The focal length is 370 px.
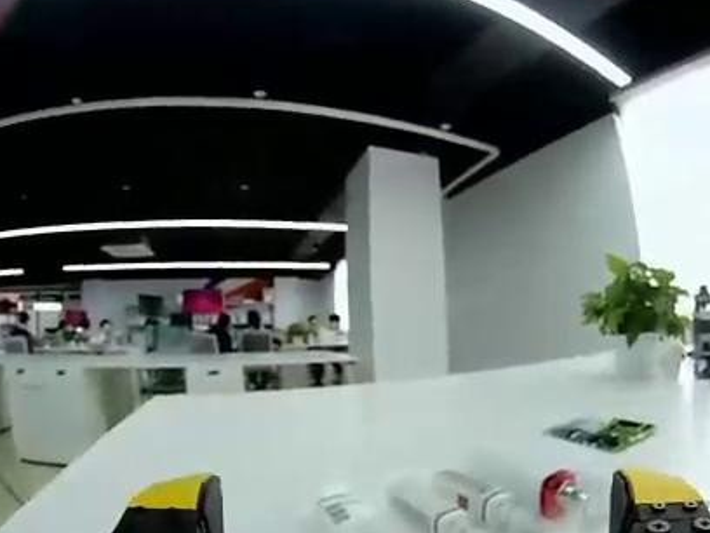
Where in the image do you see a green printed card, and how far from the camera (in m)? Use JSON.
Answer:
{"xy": [601, 434], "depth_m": 0.410}

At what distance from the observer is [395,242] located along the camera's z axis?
3204 millimetres

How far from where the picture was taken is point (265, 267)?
5.83m

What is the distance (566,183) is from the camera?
2795 millimetres

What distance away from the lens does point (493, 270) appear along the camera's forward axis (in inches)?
144.84

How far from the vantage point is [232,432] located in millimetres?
611

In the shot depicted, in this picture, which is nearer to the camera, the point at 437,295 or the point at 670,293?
the point at 670,293

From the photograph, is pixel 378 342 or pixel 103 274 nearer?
pixel 378 342

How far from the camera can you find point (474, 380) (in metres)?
1.12

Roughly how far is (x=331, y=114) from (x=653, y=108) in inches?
100.38

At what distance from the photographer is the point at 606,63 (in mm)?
1756

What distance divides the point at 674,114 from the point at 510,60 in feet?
4.25

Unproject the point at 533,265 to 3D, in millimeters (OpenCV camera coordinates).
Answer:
(1639, -36, 3137)

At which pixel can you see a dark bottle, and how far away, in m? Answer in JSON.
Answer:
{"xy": [703, 330], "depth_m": 0.618}

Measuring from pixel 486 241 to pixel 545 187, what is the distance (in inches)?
38.13

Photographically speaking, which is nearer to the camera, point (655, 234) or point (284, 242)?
point (655, 234)

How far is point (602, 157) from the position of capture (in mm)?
2414

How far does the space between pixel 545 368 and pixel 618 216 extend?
1830 millimetres

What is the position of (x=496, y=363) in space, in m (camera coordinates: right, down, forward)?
(1.456, 0.987, 3.516)
